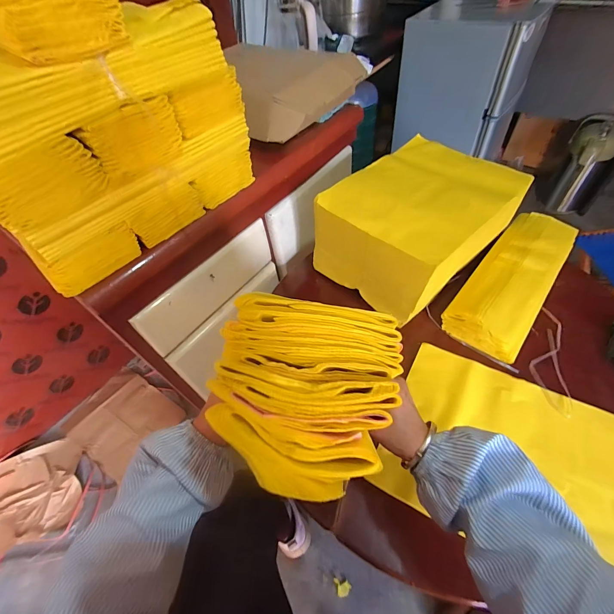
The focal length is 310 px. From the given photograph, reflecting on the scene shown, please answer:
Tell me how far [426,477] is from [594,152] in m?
1.659

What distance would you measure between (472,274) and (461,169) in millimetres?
210

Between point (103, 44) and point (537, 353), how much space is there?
793mm

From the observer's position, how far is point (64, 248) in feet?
1.376

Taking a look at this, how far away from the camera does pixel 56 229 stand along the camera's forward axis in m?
0.399

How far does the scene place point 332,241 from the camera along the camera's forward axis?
0.642 metres

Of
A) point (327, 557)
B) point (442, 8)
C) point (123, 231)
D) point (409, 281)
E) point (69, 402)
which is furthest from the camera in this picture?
point (442, 8)

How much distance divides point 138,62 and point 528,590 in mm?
670

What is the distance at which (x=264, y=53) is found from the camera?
828 millimetres

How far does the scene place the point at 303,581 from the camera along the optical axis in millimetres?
785

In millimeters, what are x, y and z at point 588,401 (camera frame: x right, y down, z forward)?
(465, 157, 520)

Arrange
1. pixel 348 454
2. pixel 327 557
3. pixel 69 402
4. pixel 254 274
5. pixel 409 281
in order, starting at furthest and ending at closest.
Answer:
1. pixel 69 402
2. pixel 327 557
3. pixel 254 274
4. pixel 409 281
5. pixel 348 454

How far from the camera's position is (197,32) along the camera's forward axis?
418 millimetres

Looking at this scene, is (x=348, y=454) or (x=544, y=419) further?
(x=544, y=419)

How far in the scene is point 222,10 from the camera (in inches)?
35.41

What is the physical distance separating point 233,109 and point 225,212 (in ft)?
0.549

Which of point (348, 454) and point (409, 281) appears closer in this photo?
point (348, 454)

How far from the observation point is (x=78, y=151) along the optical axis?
0.373 metres

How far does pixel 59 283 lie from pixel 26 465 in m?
0.956

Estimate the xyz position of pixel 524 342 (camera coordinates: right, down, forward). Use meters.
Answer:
(0.411, 0.068, 0.593)

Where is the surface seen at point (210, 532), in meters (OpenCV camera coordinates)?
(-0.148, 0.344, 0.481)

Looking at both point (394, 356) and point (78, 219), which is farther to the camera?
point (78, 219)

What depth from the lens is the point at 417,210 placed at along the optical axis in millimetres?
546
